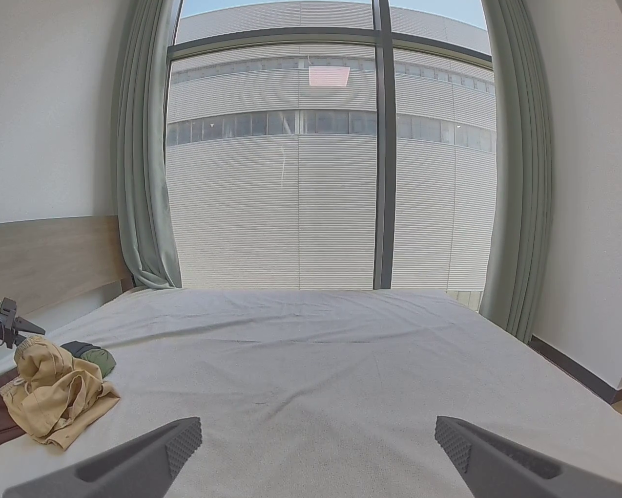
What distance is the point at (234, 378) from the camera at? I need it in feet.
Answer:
I'd estimate 1.9 ft.
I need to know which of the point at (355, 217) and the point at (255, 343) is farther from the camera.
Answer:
That would be the point at (355, 217).
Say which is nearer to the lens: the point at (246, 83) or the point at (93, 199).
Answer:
The point at (93, 199), it seems.
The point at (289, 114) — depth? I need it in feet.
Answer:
The camera is 5.0 ft from the point at (289, 114).
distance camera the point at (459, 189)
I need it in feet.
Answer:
It's roughly 4.7 ft from the lens.
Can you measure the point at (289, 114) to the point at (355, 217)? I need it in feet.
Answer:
They're about 2.5 ft apart.
